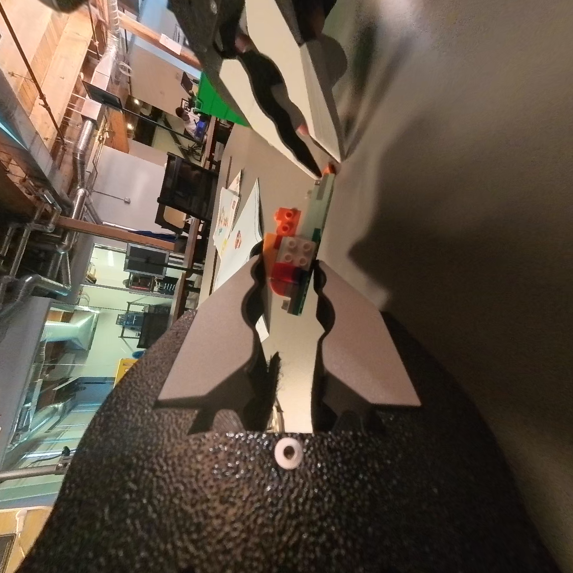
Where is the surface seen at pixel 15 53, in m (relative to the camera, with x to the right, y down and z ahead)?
(-3.564, -3.058, 3.160)

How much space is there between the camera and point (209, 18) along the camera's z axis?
5.91 inches

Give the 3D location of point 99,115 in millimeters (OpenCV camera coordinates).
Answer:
(-3842, -3505, 4932)

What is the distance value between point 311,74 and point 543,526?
0.204 metres

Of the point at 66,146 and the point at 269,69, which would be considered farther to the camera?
the point at 66,146

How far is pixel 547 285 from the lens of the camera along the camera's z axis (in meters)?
0.069

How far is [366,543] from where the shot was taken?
39mm

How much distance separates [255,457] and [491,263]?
9.4 centimetres

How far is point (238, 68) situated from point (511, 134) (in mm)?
165

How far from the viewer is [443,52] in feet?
0.375

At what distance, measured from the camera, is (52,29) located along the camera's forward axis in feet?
13.366

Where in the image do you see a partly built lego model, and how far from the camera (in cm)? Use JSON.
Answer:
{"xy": [297, 251], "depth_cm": 12.8}

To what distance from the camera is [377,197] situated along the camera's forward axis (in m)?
0.136

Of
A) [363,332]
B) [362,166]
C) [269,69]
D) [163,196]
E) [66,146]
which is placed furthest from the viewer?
[66,146]

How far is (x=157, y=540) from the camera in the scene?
1.54 inches

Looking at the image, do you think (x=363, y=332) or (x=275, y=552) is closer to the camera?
(x=275, y=552)

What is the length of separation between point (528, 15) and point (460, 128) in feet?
0.121

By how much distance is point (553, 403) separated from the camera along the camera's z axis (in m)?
0.064
